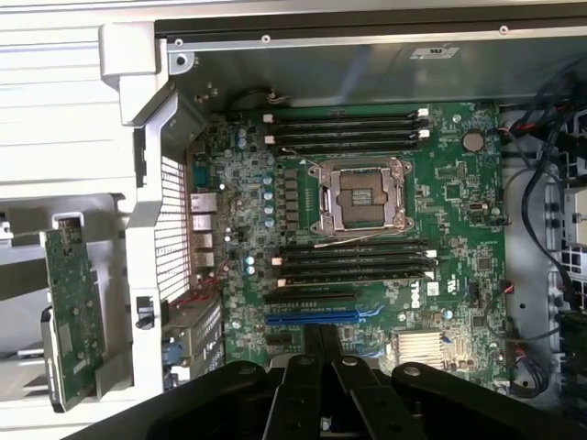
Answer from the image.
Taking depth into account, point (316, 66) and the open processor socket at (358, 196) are fourteen centimetres apart.
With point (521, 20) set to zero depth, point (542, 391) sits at fifteen centimetres.
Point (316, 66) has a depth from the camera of twenty-five centimetres.
